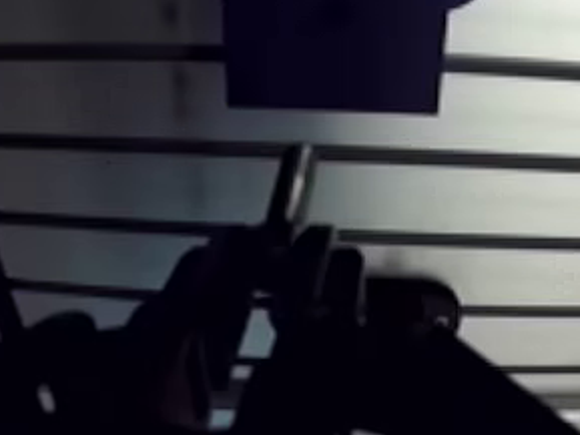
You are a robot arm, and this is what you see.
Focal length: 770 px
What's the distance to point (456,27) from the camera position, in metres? 0.314 m
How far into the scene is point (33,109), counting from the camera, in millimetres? 362 mm
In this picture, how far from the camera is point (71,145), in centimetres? 37.7 cm
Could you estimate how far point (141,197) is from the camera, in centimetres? 38.8 cm
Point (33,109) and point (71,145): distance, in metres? 0.028 m
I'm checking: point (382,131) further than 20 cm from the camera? yes
